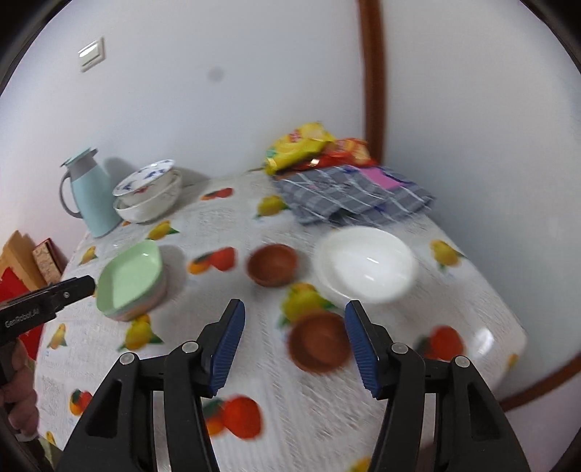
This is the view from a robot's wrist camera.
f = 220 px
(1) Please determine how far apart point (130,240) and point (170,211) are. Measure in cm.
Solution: Approx. 12.3 centimeters.
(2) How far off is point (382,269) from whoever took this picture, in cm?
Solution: Approx. 28.3 centimeters.
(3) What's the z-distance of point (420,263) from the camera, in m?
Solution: Approx. 0.305 meters.
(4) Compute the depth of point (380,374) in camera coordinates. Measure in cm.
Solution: Approx. 6.1 centimeters.
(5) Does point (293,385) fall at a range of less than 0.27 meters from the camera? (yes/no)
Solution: Yes.
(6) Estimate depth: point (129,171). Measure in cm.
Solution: Approx. 50.2 centimeters.
